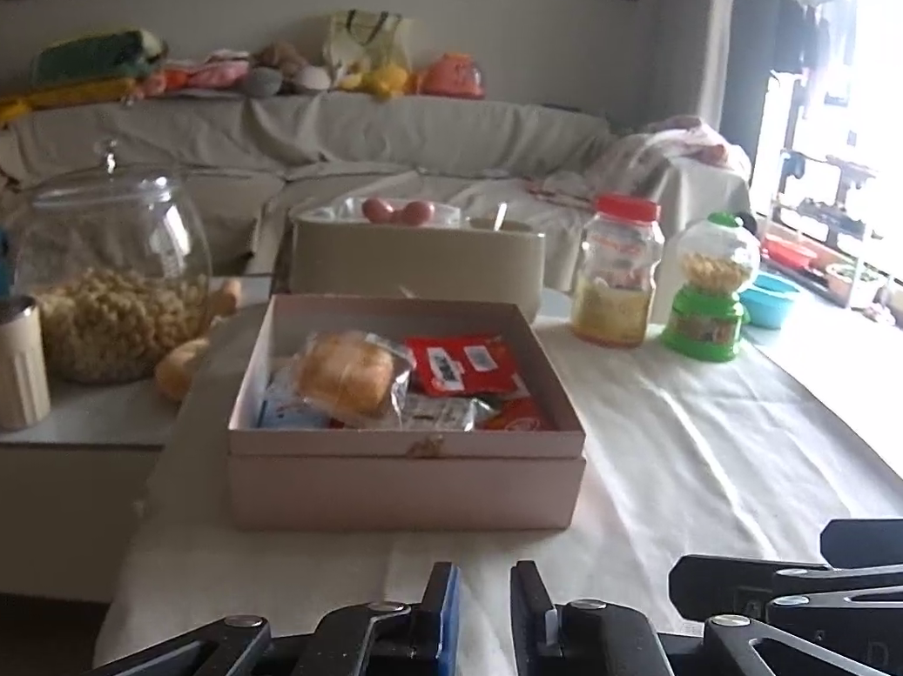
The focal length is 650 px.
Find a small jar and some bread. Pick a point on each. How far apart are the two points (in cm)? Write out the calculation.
Small jar: at (622, 250), depth ≈ 61.6 cm
Bread: at (346, 372), depth ≈ 38.7 cm
Difference across the image ≈ 26.2 cm
Depth difference = 61.6 − 38.7 = 22.9 cm
Straight-line distance = √(difference across the image² + depth difference²) = √(26.2² + 22.9²) = 34.8 cm
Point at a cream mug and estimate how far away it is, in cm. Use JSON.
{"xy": [7, 349], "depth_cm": 57.4}
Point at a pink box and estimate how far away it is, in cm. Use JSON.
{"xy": [288, 478], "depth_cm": 34.1}
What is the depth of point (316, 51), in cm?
202.4
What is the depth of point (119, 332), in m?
0.69
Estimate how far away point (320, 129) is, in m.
2.04
